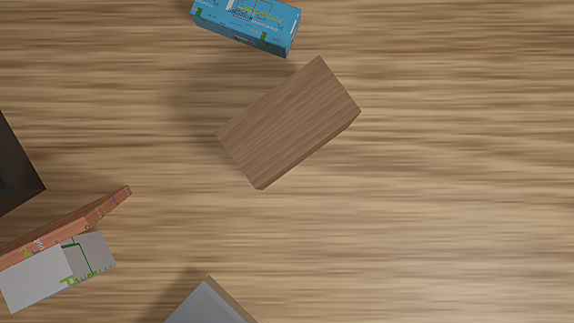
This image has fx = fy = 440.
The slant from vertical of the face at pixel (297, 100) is 90°.
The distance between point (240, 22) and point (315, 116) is 119mm.
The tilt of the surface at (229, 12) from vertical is 90°.
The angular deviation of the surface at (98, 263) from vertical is 0°.
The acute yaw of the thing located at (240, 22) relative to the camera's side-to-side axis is 21°.
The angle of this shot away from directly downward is 4°.
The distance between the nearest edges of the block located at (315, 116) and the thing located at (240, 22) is 32mm.
